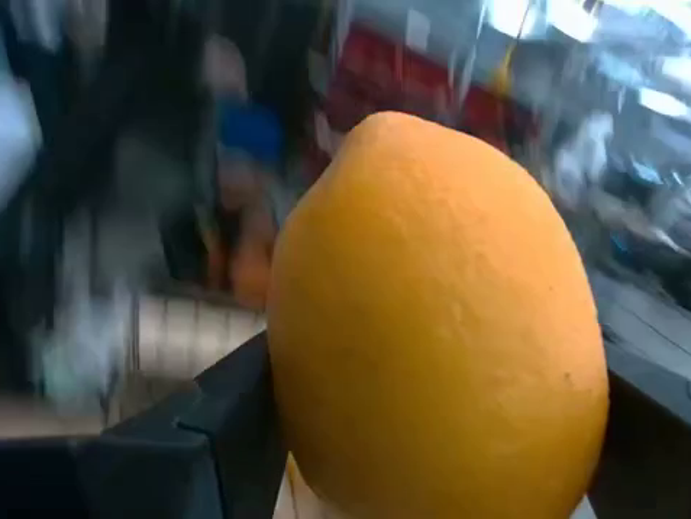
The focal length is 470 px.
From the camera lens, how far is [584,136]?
3.361 metres

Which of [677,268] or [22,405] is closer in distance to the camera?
[22,405]

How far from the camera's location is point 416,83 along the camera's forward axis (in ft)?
9.414

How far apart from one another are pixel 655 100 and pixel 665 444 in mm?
4063

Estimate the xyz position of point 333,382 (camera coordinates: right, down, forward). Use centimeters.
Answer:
(-0.2, 1.8, 6.8)

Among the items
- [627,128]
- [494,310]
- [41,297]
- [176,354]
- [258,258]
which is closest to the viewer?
[494,310]

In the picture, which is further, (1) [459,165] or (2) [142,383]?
(2) [142,383]

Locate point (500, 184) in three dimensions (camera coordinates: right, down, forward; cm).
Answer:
(2.4, -1.2, 7.2)

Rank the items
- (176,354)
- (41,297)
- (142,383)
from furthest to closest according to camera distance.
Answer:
(176,354)
(142,383)
(41,297)

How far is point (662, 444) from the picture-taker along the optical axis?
61mm

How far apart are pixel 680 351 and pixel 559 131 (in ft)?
7.482

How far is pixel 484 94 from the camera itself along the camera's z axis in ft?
10.051

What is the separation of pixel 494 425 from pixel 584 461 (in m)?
0.018

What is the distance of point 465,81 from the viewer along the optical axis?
2984 millimetres

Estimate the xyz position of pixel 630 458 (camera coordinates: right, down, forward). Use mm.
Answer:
(44, 30, 68)

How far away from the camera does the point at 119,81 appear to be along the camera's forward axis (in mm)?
411

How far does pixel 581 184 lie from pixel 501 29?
1367 mm

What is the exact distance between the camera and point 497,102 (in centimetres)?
311.4

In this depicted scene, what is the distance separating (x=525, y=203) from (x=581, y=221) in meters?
4.059

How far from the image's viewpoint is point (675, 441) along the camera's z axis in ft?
0.194

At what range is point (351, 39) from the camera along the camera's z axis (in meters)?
2.601

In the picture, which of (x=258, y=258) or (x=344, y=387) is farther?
(x=258, y=258)

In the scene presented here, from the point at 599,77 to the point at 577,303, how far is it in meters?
3.801
